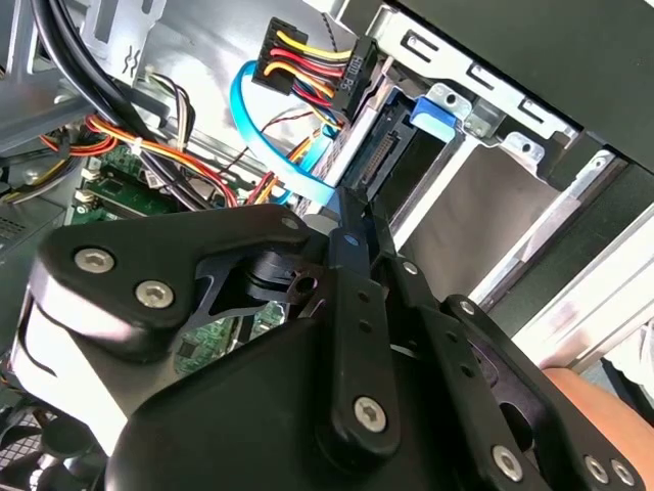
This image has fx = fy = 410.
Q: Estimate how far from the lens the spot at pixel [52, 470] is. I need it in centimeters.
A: 30.9 cm or so.
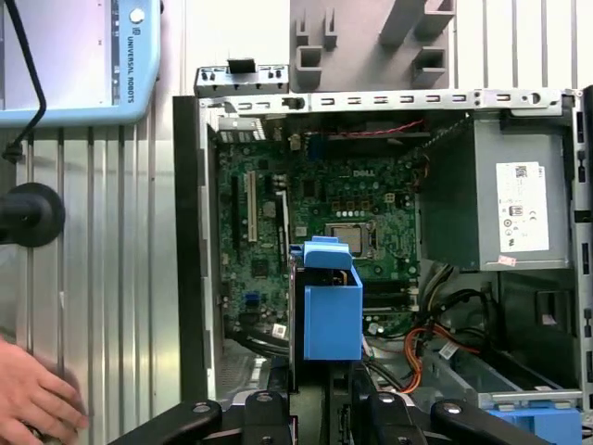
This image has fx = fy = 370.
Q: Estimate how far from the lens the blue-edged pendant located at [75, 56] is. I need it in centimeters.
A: 44.5 cm or so.
